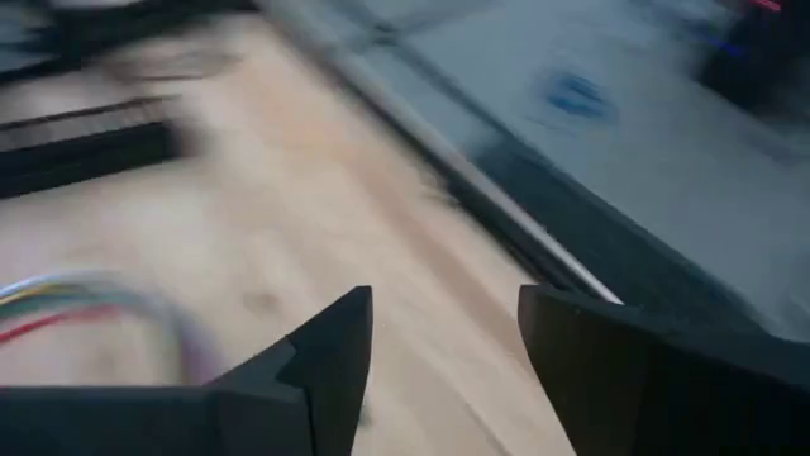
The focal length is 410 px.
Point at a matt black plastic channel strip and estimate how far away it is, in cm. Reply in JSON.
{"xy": [66, 147], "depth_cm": 39.4}
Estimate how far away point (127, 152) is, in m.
0.417
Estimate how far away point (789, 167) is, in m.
1.735
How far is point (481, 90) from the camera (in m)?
1.842
